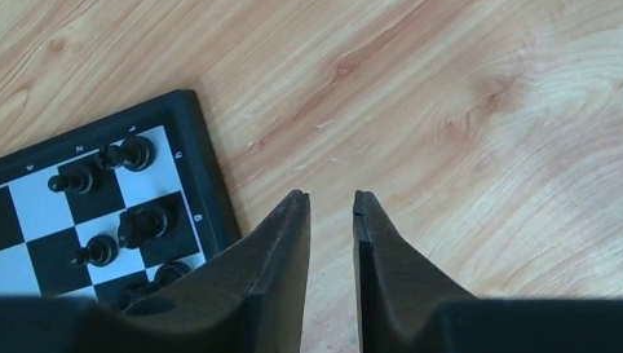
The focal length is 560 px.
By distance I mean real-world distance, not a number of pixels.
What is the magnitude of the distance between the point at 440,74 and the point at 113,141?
0.537 feet

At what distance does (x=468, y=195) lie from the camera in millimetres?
254

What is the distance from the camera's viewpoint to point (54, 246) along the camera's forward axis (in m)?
0.299

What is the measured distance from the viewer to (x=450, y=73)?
249 millimetres

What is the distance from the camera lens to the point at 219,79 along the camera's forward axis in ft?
0.923

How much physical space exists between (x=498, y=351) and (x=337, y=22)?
0.802 ft

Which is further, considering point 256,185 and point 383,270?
point 256,185

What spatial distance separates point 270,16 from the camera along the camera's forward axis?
27.0 cm

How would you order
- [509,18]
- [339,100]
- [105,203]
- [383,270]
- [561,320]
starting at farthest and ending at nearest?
[105,203] → [339,100] → [509,18] → [383,270] → [561,320]

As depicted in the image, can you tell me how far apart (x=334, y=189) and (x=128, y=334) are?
0.760ft

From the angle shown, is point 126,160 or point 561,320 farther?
point 126,160

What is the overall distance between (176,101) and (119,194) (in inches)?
2.19

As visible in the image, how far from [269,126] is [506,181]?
116mm

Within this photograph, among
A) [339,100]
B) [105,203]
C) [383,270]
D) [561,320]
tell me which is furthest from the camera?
[105,203]

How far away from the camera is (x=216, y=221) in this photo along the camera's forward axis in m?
0.273

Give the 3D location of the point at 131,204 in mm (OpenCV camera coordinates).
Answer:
(-89, 14, 284)

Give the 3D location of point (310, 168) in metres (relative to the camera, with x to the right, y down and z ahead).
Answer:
(0.000, -0.004, 0.273)

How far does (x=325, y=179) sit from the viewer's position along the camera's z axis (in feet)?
0.891

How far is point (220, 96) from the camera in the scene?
0.925 ft

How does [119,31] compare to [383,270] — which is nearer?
[383,270]

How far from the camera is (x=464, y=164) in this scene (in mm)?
252

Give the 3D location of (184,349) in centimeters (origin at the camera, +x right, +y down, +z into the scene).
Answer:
(-1.0, 1.4, 4.6)

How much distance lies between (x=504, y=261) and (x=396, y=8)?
0.127 m
